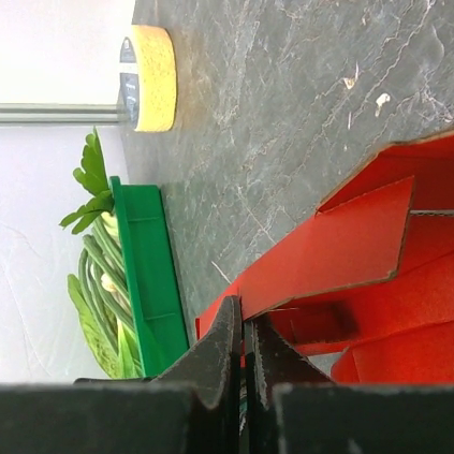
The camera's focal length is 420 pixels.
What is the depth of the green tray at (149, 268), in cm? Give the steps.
Physical size ≈ 6.1 cm
Edges: (127, 277), (173, 269)
Apparent size = sqrt((173 - 127)^2 + (277 - 269)^2) = 47 px
Distance = focal length * physical size / apparent size = 420 * 6.1 / 47 = 54.5 cm
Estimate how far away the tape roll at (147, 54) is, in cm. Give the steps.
Physical size ≈ 10.4 cm
Edges: (148, 26), (148, 131)
Apparent size = 131 - 26 = 105 px
Distance = focal length * physical size / apparent size = 420 * 10.4 / 105 = 41.6 cm
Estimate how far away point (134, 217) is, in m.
0.52
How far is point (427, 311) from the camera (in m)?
0.17
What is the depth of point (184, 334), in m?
0.53
